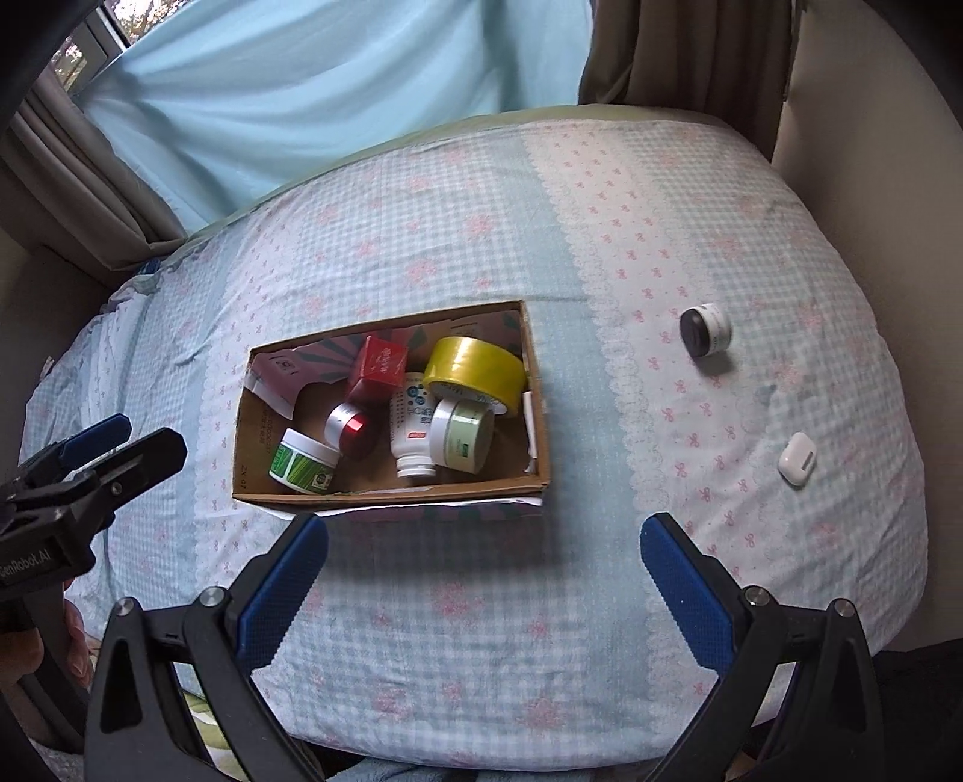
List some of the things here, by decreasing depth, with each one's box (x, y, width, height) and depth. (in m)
- cardboard box: [232, 301, 318, 209], 0.418 m
- white plastic bottle: [390, 372, 46, 110], 0.355 m
- green and white jar: [269, 428, 72, 66], 0.337 m
- white jar black lid: [680, 303, 52, 55], 0.323 m
- red box: [347, 336, 60, 71], 0.321 m
- green and white jar: [429, 398, 65, 76], 0.315 m
- yellow tape roll: [423, 337, 104, 79], 0.309 m

